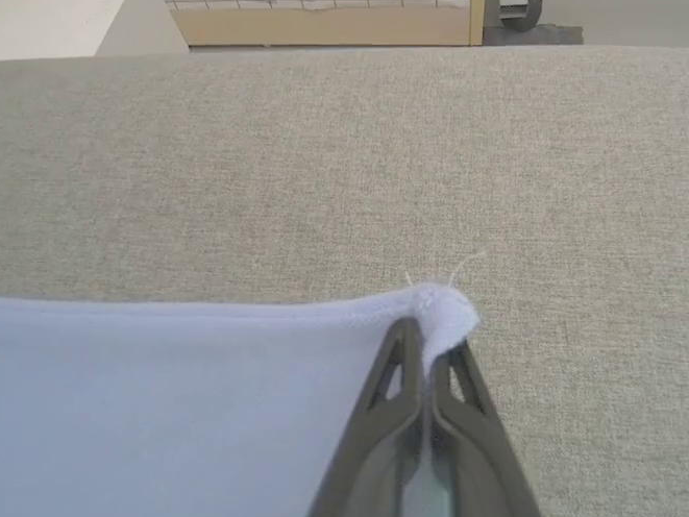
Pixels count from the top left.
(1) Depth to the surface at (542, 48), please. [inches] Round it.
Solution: About 11 in from the camera.
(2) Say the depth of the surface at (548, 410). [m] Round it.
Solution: 0.17 m, roughly.
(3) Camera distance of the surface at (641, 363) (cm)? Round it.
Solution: I'd estimate 17 cm.
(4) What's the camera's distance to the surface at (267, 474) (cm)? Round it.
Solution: It's 16 cm away.
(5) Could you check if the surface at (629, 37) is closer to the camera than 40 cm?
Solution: No
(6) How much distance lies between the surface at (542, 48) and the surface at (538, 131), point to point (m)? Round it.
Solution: About 0.08 m, straight-line.
